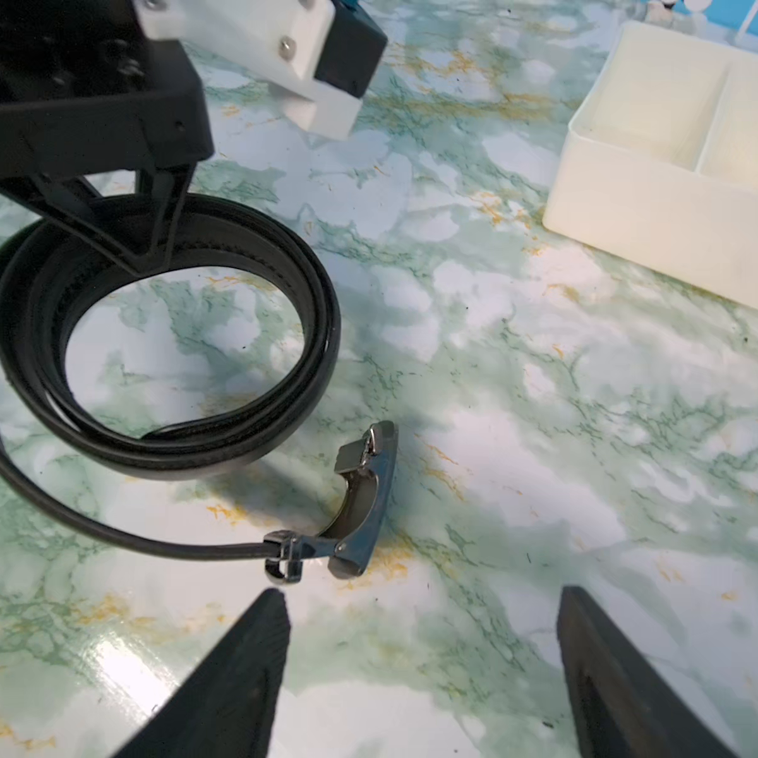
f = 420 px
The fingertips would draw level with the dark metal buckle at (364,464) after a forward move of 0.10m.
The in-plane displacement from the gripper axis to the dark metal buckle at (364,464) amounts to 0.02m left and 0.04m down.
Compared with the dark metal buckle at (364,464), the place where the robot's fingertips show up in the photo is lower.
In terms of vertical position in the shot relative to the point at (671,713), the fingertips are further up.
